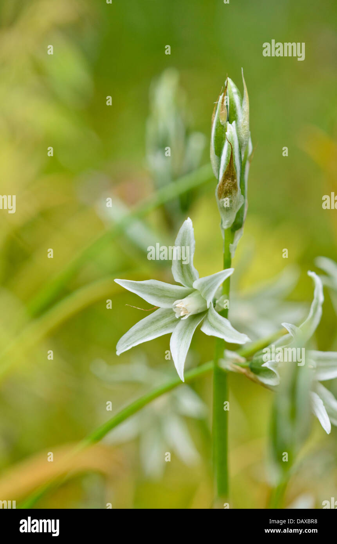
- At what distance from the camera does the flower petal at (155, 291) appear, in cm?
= 21.2
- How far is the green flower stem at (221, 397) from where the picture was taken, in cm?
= 20.7
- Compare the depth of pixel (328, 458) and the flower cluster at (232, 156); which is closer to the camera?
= flower cluster at (232, 156)
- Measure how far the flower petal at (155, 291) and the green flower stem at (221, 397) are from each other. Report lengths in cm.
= 3.5
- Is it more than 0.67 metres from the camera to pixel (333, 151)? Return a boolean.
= False
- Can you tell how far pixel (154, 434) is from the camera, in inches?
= 12.4
